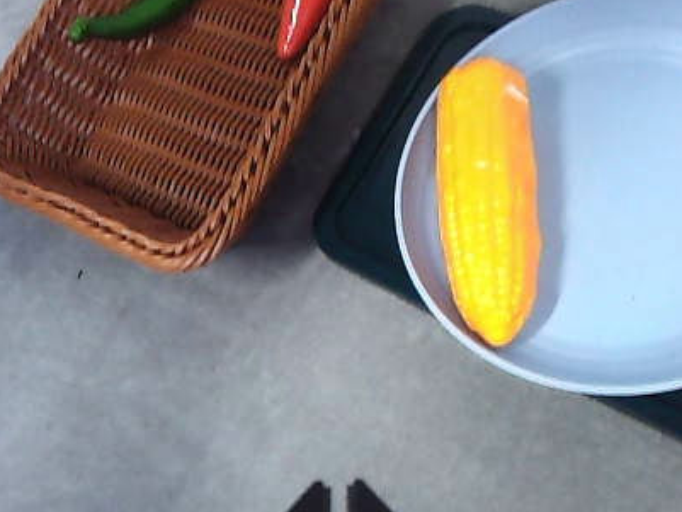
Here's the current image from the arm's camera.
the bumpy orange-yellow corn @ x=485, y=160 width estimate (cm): 4.4
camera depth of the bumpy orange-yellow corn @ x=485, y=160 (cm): 34.6
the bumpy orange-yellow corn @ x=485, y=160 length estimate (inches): 5.3
